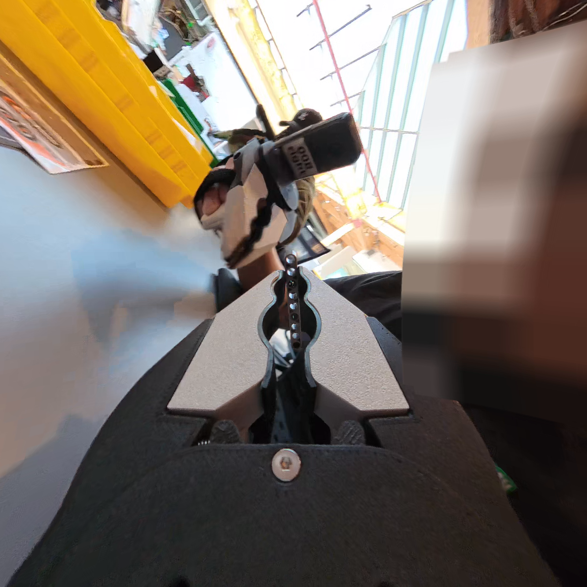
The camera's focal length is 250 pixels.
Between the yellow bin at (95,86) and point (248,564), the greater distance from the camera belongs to the yellow bin at (95,86).
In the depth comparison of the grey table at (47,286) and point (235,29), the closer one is the grey table at (47,286).
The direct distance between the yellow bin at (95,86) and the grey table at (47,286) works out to 12.6 inches.
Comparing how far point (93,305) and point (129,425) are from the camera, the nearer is point (129,425).
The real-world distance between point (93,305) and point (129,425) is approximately 6.4 inches.
